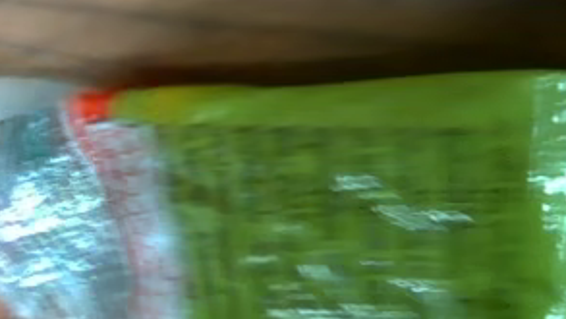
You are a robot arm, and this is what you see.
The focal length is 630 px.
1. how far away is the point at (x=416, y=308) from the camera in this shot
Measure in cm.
8.1 cm.
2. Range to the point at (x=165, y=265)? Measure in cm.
9.8 cm.
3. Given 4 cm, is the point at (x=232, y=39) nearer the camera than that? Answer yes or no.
No.
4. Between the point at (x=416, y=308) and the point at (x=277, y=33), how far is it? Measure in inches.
1.6 in.
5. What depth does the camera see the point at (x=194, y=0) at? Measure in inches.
3.5 in.
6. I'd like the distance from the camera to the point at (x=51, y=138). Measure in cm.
10.1 cm.
